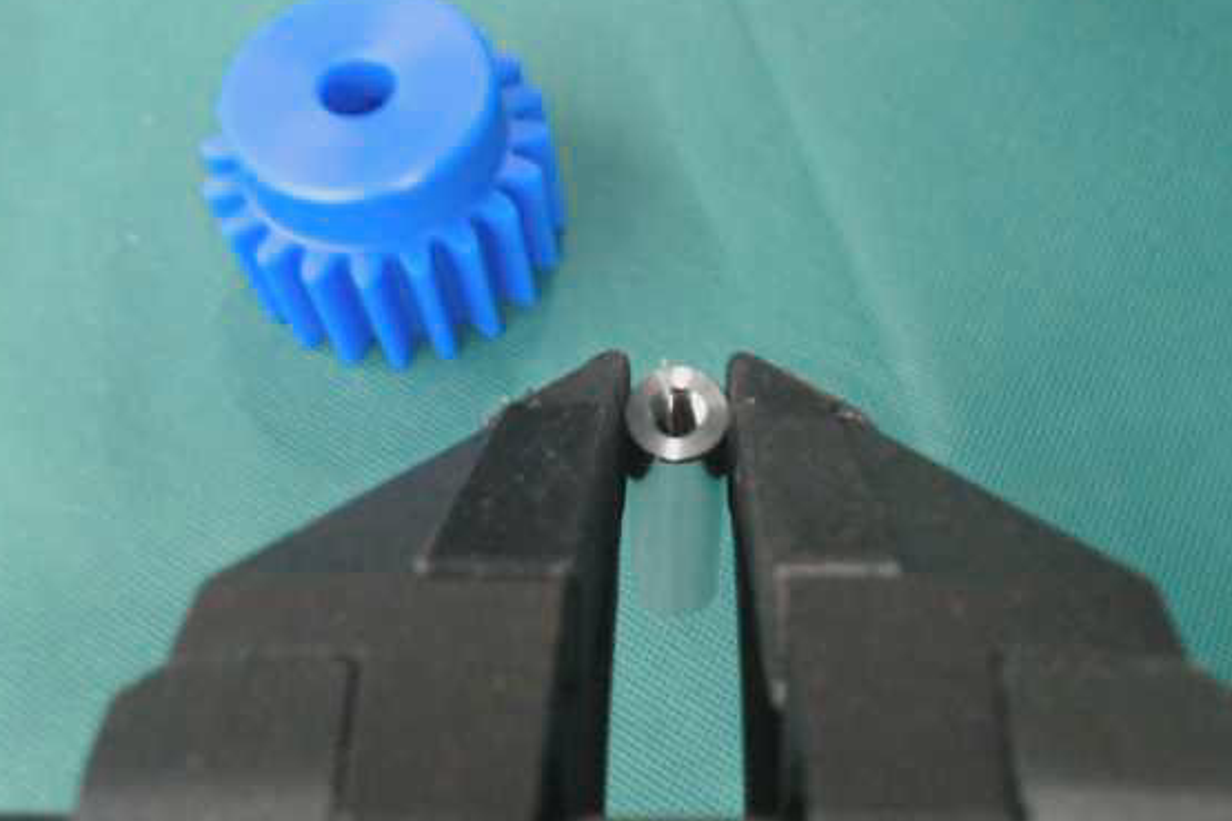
the small gear @ (385, 196) width (real): 6.3 cm.
range to the small gear @ (385, 196): 24.5 cm.
